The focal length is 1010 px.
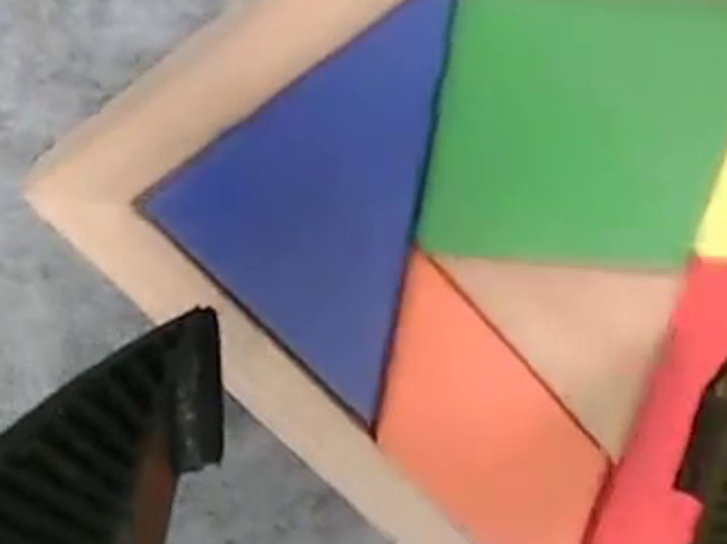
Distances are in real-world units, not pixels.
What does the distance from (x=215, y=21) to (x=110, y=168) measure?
0.025 meters

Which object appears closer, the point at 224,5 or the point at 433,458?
the point at 224,5

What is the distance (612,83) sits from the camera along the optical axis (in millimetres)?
140

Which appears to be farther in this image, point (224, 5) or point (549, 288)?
point (549, 288)

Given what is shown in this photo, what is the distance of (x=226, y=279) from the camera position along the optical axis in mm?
150

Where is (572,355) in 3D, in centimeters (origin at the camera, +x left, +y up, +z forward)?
(-3.4, -1.3, 17.2)

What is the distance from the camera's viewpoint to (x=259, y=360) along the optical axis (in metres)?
0.160

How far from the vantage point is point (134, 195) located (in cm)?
14.0

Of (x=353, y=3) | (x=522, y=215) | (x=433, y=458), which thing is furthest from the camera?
(x=433, y=458)

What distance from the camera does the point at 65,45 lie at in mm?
129

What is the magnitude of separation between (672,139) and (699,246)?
19 mm

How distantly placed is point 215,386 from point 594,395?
8.1 centimetres

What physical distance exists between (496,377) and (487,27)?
0.208ft

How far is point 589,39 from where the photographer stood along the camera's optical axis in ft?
0.443

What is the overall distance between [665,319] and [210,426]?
8.4 cm

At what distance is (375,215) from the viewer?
0.147 meters

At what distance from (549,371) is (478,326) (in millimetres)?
17

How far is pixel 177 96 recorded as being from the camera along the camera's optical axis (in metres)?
0.134

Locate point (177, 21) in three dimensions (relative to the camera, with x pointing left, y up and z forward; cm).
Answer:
(2.4, 3.3, 13.0)

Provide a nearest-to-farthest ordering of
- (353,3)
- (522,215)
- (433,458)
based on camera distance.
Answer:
(353,3) → (522,215) → (433,458)

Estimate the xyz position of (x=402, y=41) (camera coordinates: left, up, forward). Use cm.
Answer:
(-0.5, 3.0, 13.1)

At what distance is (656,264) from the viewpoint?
160 millimetres
